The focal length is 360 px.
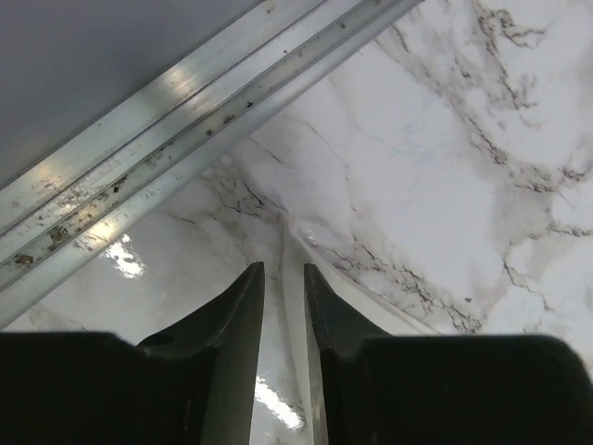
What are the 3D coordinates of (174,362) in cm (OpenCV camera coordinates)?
(-1.7, 1.9, 5.0)

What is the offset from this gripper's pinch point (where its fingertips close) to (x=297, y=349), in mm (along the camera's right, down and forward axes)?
(6, 43, 34)

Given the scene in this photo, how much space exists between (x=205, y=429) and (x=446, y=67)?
16.8 centimetres

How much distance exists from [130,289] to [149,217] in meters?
0.034

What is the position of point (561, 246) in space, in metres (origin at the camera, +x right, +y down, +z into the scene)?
(0.148, 0.011, 0.203)

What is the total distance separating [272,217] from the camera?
0.164 m

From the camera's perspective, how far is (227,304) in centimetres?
10.0

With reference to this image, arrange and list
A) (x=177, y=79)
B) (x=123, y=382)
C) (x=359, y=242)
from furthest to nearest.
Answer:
1. (x=359, y=242)
2. (x=177, y=79)
3. (x=123, y=382)

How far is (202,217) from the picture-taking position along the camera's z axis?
0.158 m

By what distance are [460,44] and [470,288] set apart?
4.85 inches

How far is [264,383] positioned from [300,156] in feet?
0.382

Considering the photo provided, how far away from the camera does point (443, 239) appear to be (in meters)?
0.186

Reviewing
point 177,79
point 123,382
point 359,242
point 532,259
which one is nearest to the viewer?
point 123,382

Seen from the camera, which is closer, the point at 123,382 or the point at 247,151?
the point at 123,382

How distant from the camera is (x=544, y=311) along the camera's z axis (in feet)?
0.698

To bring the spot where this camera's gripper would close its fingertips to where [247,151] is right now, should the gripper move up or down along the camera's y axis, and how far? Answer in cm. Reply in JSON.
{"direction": "up", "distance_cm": 5.1}

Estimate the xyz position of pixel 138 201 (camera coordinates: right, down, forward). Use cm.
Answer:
(-7.3, -1.1, 16.4)

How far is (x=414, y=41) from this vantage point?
0.157 m

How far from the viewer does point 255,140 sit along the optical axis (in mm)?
154

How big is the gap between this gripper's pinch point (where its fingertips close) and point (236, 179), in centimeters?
4.5

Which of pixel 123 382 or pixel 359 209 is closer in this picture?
pixel 123 382

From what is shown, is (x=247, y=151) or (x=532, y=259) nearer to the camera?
(x=247, y=151)

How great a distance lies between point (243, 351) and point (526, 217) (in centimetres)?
16.9

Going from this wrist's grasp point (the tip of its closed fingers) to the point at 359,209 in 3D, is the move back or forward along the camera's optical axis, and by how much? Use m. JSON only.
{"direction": "forward", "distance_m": 0.023}

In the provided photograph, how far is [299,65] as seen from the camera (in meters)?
0.160

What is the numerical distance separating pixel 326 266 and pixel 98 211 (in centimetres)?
10.7

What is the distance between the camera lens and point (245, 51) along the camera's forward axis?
6.21 inches
